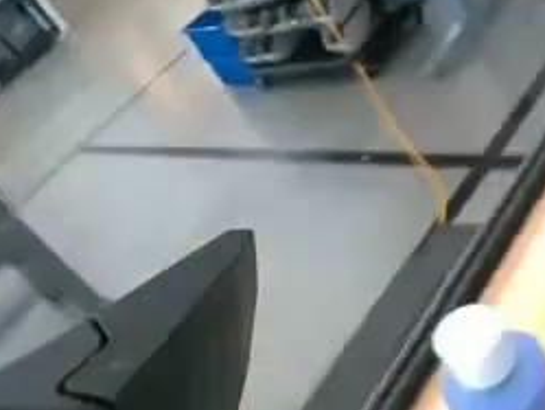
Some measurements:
Of the surface at 281,292 and the surface at 103,343, the camera is farther from the surface at 281,292.
The depth of the surface at 22,106 is 5.36 metres.
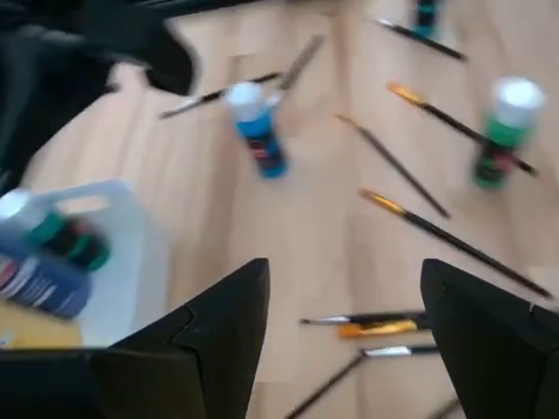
Of the surface at 25,19 and the surface at 387,136, the camera is farther from the surface at 387,136.
The depth of the surface at 393,187 is 0.34 metres.
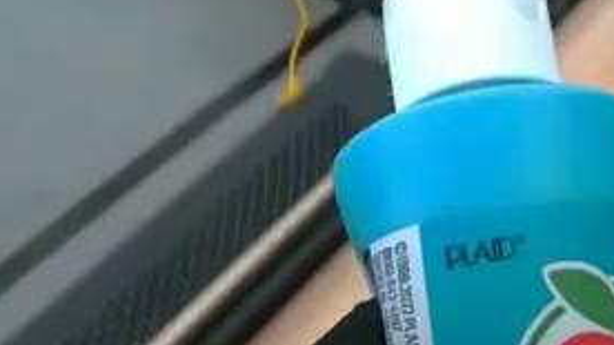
Of the surface at 65,170 and the surface at 314,241, the camera is farther from the surface at 65,170.
The depth of the surface at 414,334 is 0.09 metres.
